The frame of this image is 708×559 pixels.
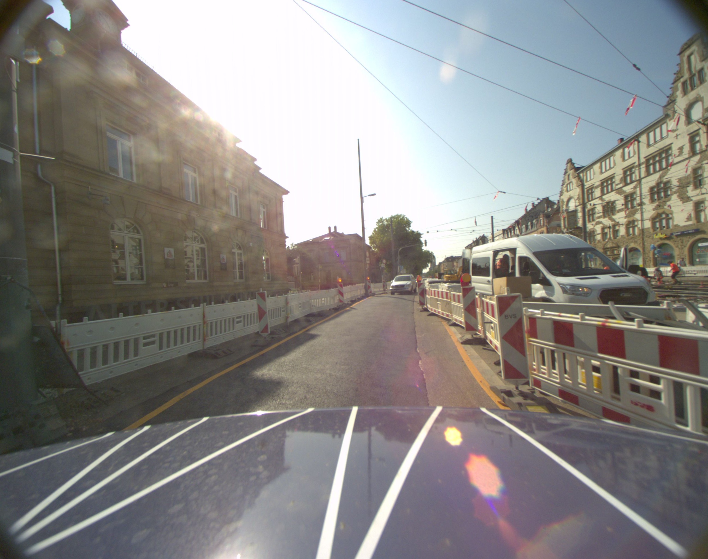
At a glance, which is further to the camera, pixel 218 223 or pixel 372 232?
pixel 372 232

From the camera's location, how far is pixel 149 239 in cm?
1111

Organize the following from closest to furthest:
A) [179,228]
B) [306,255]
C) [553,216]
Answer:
[179,228], [306,255], [553,216]

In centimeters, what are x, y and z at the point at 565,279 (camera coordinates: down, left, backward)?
(-7, -542, -640)

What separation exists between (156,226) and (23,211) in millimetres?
3842

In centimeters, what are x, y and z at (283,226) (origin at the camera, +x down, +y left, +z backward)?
(-526, 679, -2354)

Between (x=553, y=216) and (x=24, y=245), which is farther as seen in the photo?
(x=553, y=216)

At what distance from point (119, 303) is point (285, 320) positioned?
7085mm

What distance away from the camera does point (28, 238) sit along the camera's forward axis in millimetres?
7924

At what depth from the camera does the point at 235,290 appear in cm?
1617

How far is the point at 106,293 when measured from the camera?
952 cm

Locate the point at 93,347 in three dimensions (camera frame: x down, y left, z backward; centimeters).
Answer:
(94, 379, -359)

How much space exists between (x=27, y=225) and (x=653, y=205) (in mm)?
53289

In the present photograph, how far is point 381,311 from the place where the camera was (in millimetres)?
12043

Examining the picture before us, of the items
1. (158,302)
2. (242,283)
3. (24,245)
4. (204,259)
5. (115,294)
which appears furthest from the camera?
(242,283)

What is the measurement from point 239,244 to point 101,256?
26.6ft

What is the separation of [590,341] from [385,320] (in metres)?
6.88

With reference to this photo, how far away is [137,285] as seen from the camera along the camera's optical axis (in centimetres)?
1078

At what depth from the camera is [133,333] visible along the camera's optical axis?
4.09 metres

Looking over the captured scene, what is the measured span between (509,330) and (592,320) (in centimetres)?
412

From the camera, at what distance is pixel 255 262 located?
1831 cm

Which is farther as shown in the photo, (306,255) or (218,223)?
(306,255)

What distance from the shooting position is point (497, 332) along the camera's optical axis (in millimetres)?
3007
